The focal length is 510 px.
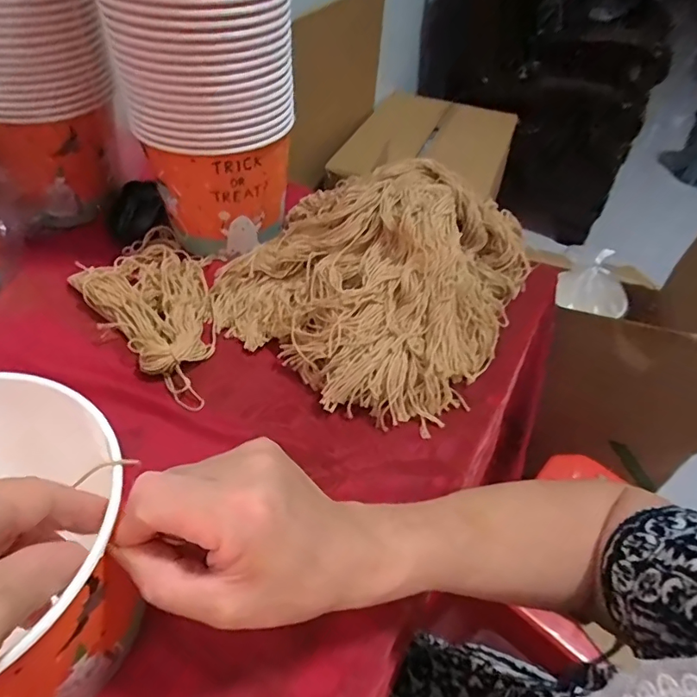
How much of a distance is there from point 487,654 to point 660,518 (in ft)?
1.05

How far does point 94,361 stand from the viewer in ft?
1.57

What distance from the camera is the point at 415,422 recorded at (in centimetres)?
42.7

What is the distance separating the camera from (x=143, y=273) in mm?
534

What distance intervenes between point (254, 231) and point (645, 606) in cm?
47.6

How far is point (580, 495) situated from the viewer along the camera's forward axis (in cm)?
34.5

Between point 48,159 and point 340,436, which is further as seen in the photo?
point 48,159

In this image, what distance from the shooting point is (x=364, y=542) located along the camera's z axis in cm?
25.4

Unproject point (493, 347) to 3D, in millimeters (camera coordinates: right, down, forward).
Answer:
(137, -1, 478)

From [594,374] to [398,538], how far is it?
0.64 m

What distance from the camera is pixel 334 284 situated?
0.46 meters

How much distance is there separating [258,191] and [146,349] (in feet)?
0.68

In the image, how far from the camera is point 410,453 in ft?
1.37

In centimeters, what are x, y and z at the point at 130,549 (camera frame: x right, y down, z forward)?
(-9.5, 8.8, 22.2)

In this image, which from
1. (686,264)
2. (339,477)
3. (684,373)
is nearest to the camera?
(339,477)

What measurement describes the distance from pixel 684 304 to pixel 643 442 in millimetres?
475

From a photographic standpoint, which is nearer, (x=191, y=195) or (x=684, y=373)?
(x=191, y=195)

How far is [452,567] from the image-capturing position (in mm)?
277

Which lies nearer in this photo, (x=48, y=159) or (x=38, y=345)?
(x=38, y=345)

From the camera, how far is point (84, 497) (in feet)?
0.76

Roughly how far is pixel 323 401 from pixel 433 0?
1.97m

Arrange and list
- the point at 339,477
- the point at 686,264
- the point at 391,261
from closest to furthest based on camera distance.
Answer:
the point at 339,477 → the point at 391,261 → the point at 686,264

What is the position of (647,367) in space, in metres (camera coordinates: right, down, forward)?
(0.444, 0.028, 0.753)
